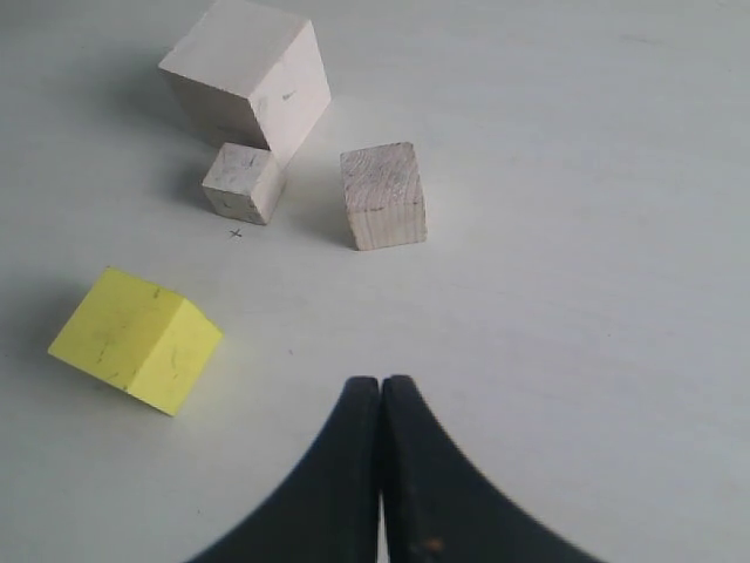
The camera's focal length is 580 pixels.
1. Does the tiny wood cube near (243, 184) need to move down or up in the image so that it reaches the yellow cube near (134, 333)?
down
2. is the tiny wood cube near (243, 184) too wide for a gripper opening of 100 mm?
No
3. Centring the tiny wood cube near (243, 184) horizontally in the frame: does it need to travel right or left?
right
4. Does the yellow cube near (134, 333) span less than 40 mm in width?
No
